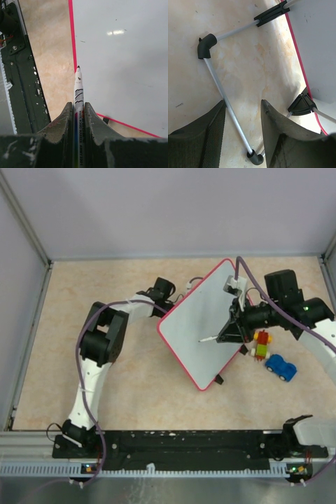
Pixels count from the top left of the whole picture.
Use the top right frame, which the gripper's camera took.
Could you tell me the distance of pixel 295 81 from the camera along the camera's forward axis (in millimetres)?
281

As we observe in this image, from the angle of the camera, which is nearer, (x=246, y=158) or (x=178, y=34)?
(x=178, y=34)

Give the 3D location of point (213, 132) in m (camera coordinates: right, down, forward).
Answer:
(-0.022, 0.028, 0.085)

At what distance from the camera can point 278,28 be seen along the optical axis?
9.49 inches

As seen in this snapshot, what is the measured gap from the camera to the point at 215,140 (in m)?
0.09

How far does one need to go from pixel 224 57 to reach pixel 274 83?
3.91 inches

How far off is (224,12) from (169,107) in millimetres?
110

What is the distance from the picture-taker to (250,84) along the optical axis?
18.5cm

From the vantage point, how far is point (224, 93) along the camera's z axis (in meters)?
0.15

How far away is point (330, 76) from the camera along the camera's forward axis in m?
0.19

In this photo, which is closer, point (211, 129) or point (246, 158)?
point (211, 129)

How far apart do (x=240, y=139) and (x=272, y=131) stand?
0.10 metres

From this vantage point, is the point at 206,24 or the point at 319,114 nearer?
the point at 206,24

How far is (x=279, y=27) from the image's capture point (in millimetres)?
244

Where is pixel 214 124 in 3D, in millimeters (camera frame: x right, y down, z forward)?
(-22, 24, 90)

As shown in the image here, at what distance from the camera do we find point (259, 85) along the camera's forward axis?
199mm

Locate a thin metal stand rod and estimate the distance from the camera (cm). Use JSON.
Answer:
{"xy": [219, 82], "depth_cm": 14.9}

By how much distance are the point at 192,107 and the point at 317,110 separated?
174mm
